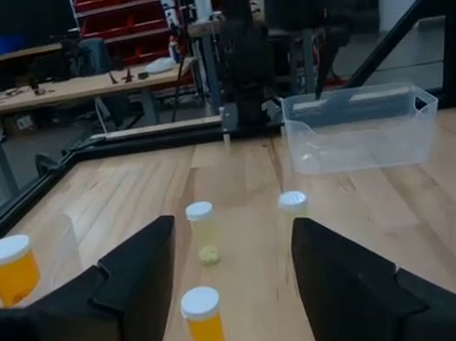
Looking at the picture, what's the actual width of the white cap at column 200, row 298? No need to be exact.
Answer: 1 inch
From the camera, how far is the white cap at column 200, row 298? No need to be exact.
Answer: 11 inches
